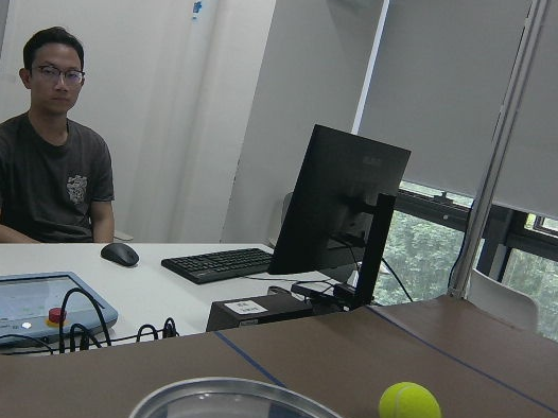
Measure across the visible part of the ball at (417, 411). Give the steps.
Actual size ≈ 6.8 cm
Edge pixels: (379, 411), (440, 411)
Size in the image = 440 - 379 = 61 px
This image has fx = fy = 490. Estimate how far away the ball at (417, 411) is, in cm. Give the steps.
Depth = focal length × actual size / size in the image = 490 × 6.8 / 61 = 54.6 cm
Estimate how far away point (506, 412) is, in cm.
71.1
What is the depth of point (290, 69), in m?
2.412
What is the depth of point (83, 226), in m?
1.686
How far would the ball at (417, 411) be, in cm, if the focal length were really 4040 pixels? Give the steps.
Depth = focal length × actual size / size in the image = 4040 × 6.8 / 61 = 450.4 cm
